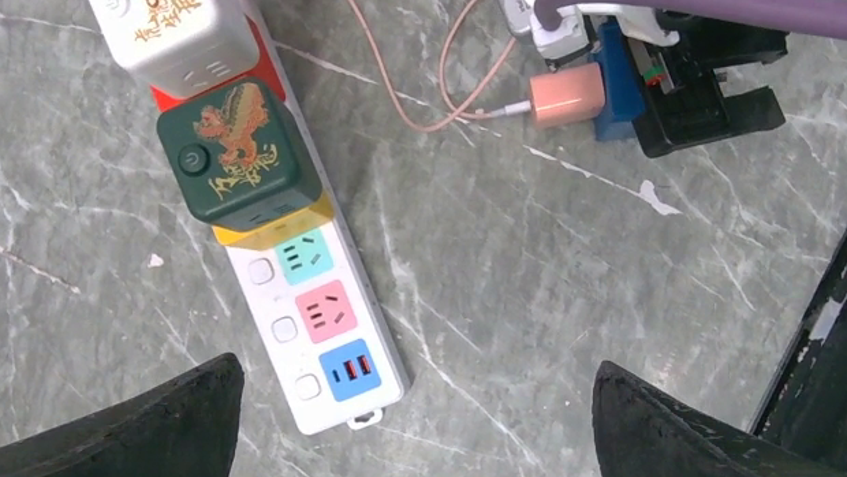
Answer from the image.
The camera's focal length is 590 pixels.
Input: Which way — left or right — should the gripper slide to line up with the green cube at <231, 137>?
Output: left
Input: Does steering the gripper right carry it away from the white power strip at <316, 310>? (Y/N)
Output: Y
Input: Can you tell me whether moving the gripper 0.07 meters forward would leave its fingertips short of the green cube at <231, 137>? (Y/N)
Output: Y
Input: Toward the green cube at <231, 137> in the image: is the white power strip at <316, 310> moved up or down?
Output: up
